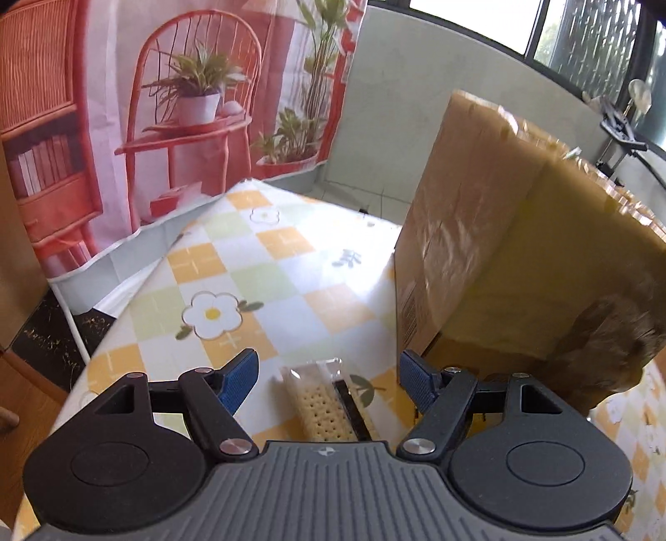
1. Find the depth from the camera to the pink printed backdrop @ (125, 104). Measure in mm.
Looks like 511 millimetres.
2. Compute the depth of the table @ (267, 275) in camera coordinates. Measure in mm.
Estimated at 318 millimetres.
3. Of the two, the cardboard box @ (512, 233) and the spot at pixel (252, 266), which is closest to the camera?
Closer: the cardboard box @ (512, 233)
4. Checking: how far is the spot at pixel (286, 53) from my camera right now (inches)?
Approximately 31.3 inches.
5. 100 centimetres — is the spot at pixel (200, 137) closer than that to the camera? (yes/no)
Yes.
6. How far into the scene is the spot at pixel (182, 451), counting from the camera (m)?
The spot at pixel (182, 451) sits about 0.054 metres away.
